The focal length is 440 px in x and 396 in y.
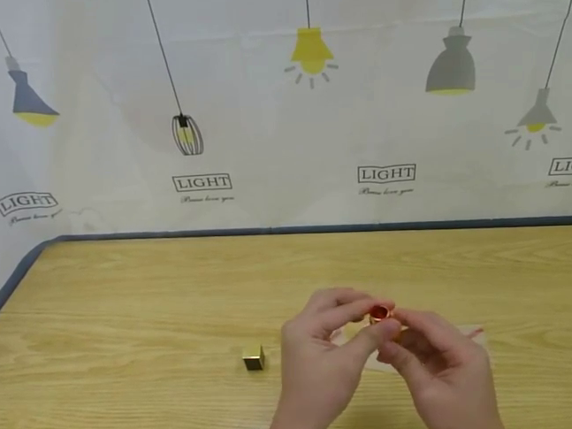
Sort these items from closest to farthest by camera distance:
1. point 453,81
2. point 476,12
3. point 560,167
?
point 476,12 < point 453,81 < point 560,167

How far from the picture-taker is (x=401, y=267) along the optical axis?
672mm

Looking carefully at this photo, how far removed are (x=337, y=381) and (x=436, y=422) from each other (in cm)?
9.1

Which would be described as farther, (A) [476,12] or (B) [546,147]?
(B) [546,147]

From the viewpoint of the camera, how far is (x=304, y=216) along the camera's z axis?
0.750m

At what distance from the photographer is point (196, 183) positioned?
72.3 cm

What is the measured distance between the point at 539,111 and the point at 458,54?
0.497 ft

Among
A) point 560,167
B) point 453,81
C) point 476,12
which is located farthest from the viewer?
point 560,167

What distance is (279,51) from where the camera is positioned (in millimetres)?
577

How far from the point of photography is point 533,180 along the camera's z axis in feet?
2.218

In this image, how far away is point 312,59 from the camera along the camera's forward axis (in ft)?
1.911

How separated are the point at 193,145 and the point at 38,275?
0.364m

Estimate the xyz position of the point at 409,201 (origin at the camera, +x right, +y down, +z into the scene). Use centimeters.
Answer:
(20.2, -2.3, 71.7)

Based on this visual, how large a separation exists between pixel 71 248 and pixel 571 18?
84.3 centimetres

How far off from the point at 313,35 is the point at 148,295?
477mm

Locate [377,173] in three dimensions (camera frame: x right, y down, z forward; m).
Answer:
(0.143, -0.072, 0.691)

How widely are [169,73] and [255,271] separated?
341mm

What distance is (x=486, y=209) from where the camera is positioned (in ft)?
2.347

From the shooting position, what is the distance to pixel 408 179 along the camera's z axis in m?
0.699

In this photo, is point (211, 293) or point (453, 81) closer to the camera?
point (453, 81)

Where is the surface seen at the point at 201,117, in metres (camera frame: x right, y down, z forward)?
(-0.121, -0.154, 0.651)

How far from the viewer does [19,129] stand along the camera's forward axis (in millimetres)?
662
